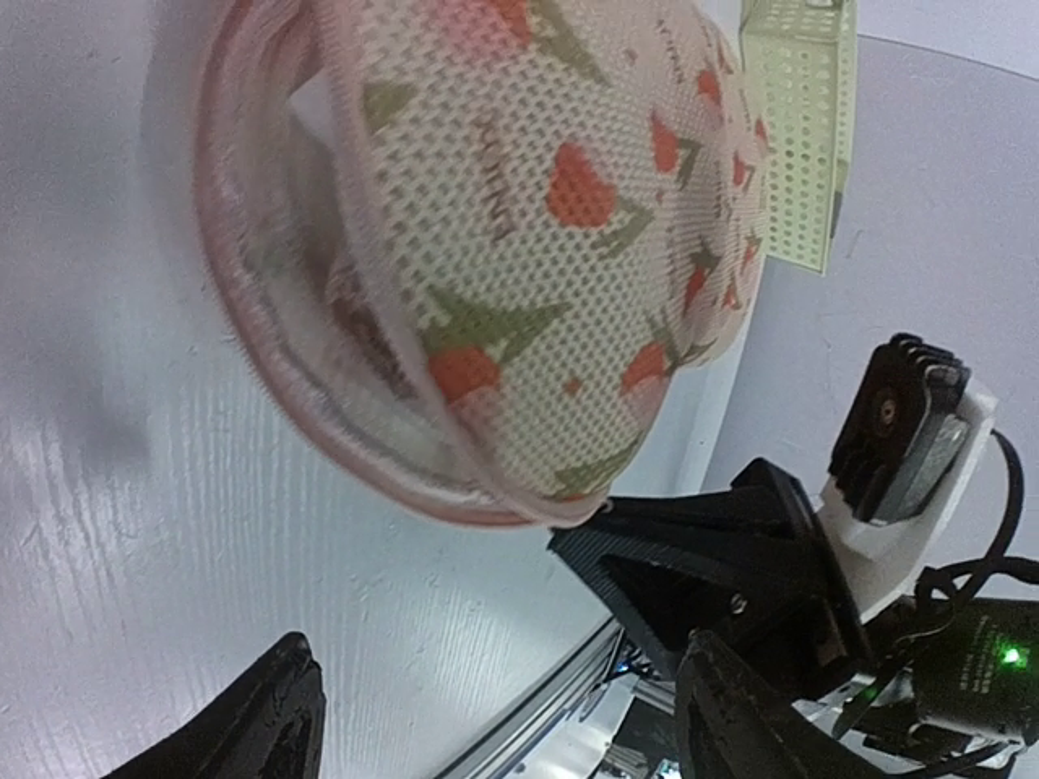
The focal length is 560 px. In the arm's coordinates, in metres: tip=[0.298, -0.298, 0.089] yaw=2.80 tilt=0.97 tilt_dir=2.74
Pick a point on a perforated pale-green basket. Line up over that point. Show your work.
Perforated pale-green basket: at (799, 44)
Spot straight below the gripper: (243, 496)
Error right in the image ≈ 0.414 m
Error up in the image ≈ 0.160 m
Image right, in the arm's axes = (cos(yaw), sin(yaw)) = (cos(2.80), sin(2.80)) = (-0.942, 0.335)
Image up, in the arm's axes = (-sin(yaw), cos(yaw)) = (-0.335, -0.942)
Move = error right · image right + error up · image up = 0.414 · (-0.942, 0.335) + 0.160 · (-0.335, -0.942) = (-0.444, -0.012) m
Goal = tip + move = (0.298, -0.298) + (-0.444, -0.012) = (-0.146, -0.310) m
Length of the move = √((-0.444)² + (-0.012)²) = 0.444 m
Lined up to begin with (within 0.02 m)? 0.444 ≥ 0.02, so no
